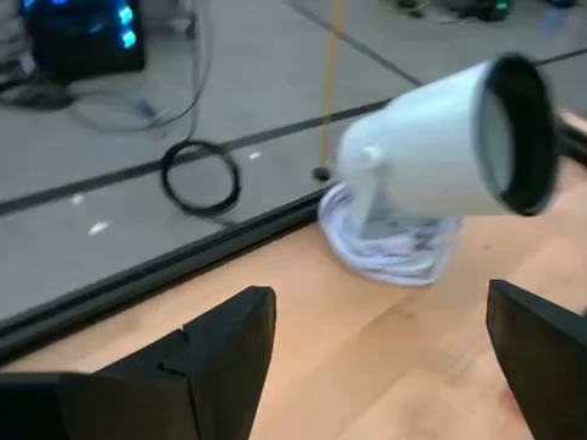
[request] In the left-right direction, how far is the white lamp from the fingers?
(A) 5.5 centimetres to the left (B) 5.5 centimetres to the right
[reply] (B) 5.5 centimetres to the right
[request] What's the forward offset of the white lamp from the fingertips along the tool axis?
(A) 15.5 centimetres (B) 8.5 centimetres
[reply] (A) 15.5 centimetres
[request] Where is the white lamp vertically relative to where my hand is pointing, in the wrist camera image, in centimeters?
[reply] 0.8 centimetres up
